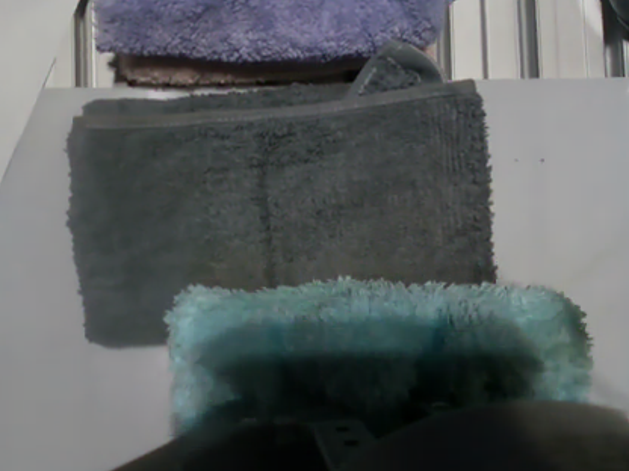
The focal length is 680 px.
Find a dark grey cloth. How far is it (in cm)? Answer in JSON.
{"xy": [285, 186], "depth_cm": 30.7}
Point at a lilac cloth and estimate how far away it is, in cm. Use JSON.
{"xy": [218, 12], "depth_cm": 29.3}
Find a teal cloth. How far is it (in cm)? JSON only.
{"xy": [386, 352], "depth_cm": 15.6}
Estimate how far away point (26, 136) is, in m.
0.347
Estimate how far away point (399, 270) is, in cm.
30.7
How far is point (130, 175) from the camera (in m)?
0.296
